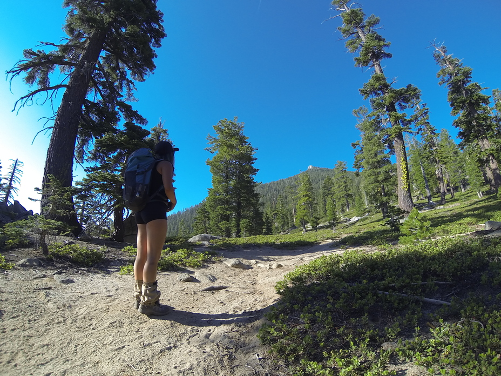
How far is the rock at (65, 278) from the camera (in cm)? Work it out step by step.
Edges: (53, 277), (74, 281)
Actual span ~ 39.5 cm
Apparent span = sqrt((74 - 53)**2 + (281 - 277)**2) = 21 px
Focal length ~ 230 px
Distance from the camera = focal length * actual span / apparent span = 230 * 39.5 / 21 = 432.6 cm
